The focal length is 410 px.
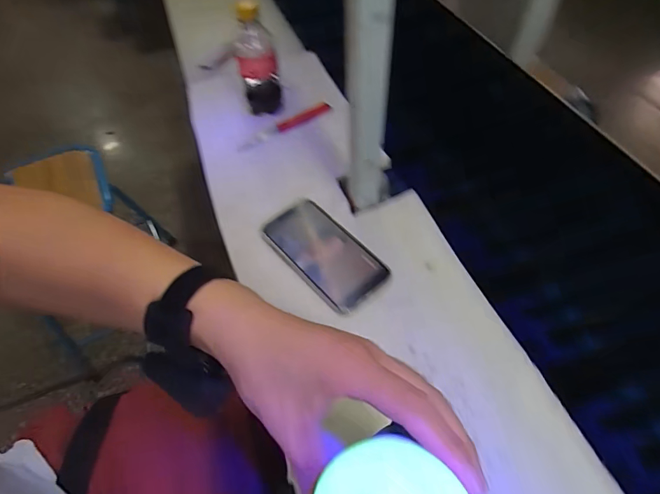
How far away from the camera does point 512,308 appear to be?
518 millimetres

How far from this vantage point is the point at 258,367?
0.24 m

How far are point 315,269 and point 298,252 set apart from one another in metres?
0.03

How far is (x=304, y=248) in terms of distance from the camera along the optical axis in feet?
1.61

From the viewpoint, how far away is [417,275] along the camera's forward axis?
1.549 feet

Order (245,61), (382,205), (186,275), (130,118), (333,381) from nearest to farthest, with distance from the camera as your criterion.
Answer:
(333,381)
(186,275)
(382,205)
(245,61)
(130,118)

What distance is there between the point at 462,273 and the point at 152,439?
0.46 metres

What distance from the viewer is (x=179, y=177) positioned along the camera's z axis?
1786 millimetres

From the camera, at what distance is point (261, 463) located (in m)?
0.57

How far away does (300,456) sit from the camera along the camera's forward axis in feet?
0.79

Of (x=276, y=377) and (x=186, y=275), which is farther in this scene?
(x=186, y=275)

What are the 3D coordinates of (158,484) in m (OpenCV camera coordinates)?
(-0.222, 0.307, 0.528)

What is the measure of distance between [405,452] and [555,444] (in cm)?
24.9

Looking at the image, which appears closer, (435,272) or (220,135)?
(435,272)

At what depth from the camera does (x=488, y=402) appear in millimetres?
393

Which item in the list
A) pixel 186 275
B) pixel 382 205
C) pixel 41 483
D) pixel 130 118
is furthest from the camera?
pixel 130 118

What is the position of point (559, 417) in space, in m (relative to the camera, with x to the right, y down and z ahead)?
(0.208, 0.155, 0.378)

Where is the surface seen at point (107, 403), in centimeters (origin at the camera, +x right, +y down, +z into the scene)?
(-29.9, 21.0, 54.8)

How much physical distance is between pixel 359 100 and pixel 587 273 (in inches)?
14.91

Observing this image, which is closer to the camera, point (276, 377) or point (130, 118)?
point (276, 377)

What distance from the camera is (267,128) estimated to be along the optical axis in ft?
2.16

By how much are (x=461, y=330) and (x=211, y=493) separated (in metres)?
0.39

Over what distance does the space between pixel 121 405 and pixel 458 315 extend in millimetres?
451
